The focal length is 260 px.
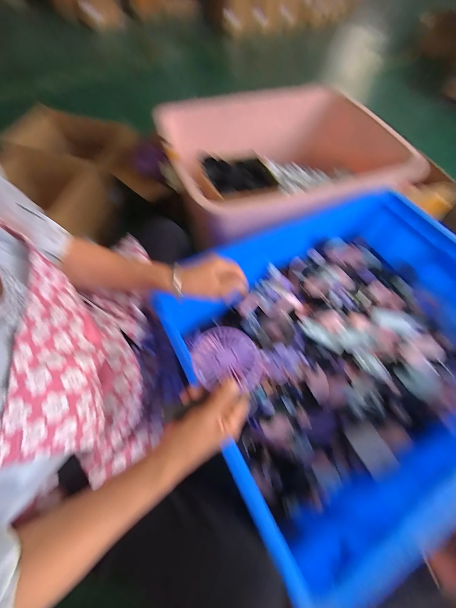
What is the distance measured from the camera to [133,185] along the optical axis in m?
1.036

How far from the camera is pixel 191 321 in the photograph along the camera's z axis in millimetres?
742

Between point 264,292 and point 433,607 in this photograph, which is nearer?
point 433,607

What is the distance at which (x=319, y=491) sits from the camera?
0.558 meters

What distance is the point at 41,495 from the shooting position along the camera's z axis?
0.292 metres

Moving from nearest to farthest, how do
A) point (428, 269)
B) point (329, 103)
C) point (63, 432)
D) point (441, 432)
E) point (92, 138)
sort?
point (63, 432), point (441, 432), point (428, 269), point (329, 103), point (92, 138)

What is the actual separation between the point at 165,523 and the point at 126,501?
115 millimetres

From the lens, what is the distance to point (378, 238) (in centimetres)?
76.5

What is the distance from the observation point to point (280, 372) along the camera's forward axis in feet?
2.070

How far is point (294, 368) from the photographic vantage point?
63.1 cm

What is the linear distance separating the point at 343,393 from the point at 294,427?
139mm

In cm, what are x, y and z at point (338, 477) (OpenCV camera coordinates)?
(24.0, 37.7, 56.7)

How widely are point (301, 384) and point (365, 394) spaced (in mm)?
136

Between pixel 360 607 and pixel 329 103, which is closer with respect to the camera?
pixel 360 607

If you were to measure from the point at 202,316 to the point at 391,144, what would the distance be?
76.8cm

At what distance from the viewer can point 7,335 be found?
205 mm

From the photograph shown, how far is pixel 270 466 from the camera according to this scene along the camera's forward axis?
1.955 ft

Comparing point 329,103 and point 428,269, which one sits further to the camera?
point 329,103

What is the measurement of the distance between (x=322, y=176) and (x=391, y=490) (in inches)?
35.67

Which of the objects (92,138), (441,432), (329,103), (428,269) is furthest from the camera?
(92,138)

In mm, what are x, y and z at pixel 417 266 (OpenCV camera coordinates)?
(515, -103, 707)

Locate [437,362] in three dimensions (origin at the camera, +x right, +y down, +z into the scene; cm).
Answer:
(48.4, 13.5, 60.3)

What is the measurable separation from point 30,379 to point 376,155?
0.996m
